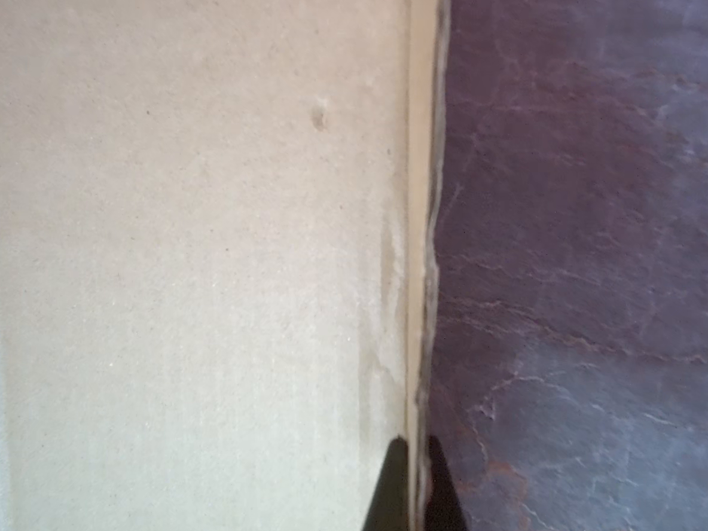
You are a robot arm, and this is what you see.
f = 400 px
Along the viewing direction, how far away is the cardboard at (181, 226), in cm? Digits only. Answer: 13.7
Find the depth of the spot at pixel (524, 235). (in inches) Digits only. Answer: 5.3
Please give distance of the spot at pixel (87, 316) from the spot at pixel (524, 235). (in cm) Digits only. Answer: 15.3
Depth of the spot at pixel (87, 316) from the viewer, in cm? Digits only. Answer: 15.2
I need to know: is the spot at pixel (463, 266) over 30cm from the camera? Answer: No
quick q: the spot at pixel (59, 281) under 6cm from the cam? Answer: No
